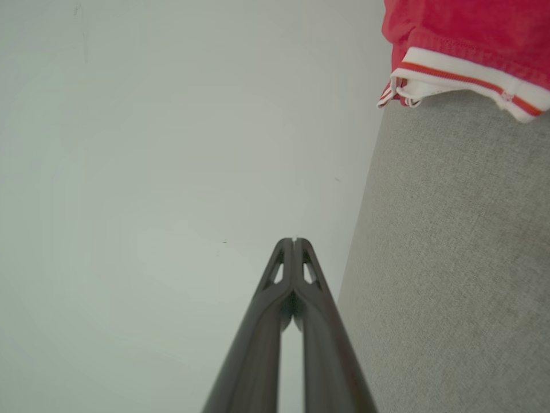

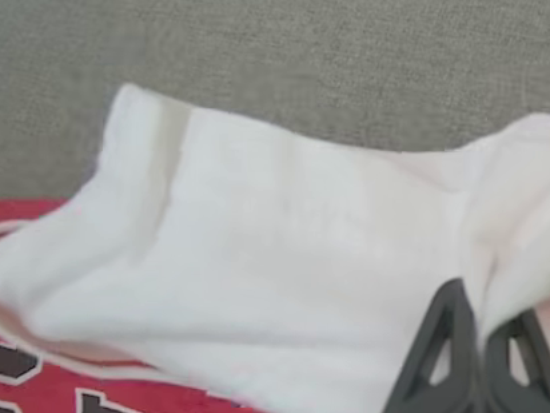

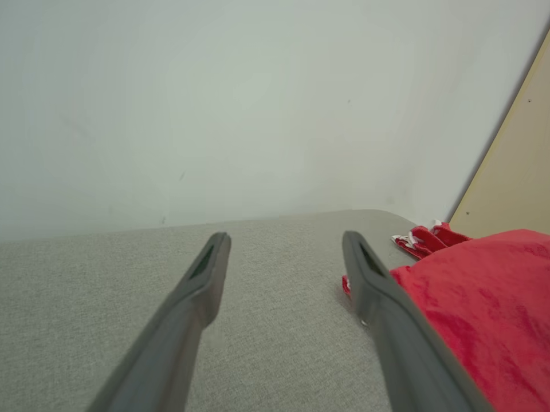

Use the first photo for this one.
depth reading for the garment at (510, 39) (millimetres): 119
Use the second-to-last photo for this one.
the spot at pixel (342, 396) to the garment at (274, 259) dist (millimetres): 28
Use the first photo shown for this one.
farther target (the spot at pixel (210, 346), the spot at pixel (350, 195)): spot at pixel (210, 346)
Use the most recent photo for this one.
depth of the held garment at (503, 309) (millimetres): 228
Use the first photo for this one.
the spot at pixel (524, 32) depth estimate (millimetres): 114
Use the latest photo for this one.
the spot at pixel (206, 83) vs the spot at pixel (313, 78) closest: spot at pixel (206, 83)
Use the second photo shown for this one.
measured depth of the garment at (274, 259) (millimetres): 122
